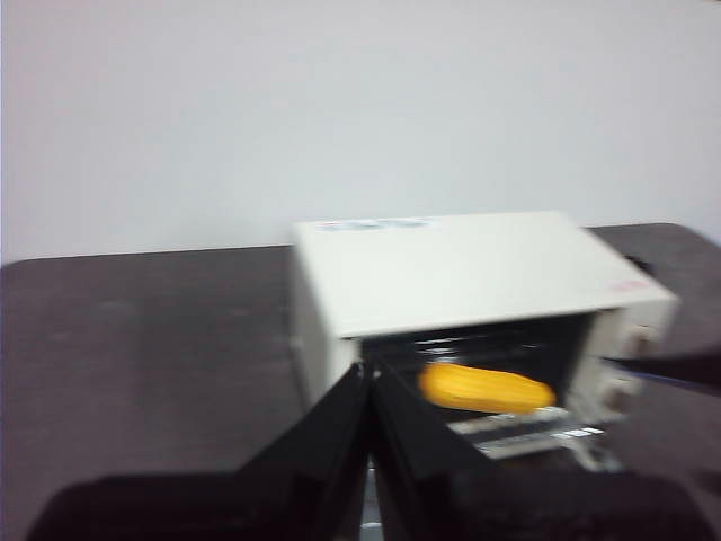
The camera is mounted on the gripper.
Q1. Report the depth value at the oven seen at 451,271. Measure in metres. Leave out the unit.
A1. 0.514

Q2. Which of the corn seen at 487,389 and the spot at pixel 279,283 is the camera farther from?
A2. spot at pixel 279,283

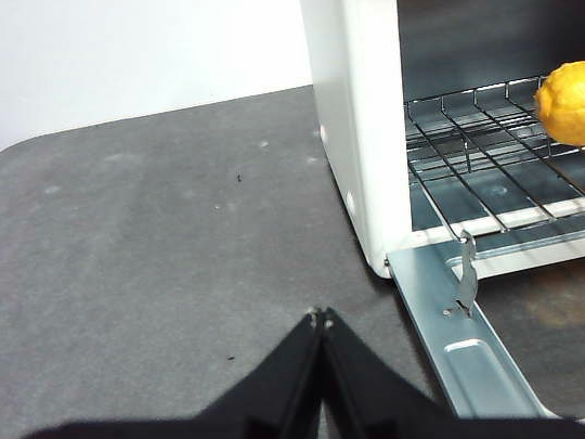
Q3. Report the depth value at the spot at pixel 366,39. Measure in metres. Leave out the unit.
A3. 0.218

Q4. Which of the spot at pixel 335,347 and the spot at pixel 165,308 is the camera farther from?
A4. spot at pixel 165,308

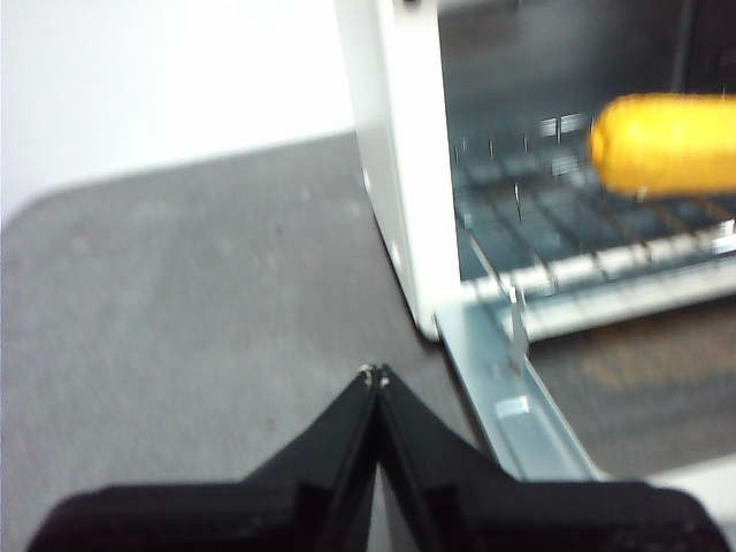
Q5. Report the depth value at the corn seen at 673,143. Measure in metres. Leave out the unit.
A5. 0.252

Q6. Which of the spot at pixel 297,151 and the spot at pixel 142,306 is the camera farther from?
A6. spot at pixel 297,151

